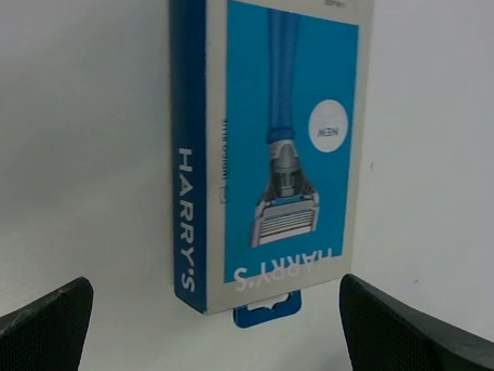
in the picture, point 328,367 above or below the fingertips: below
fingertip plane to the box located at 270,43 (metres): 0.118
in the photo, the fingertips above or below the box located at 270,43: below
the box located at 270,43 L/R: right
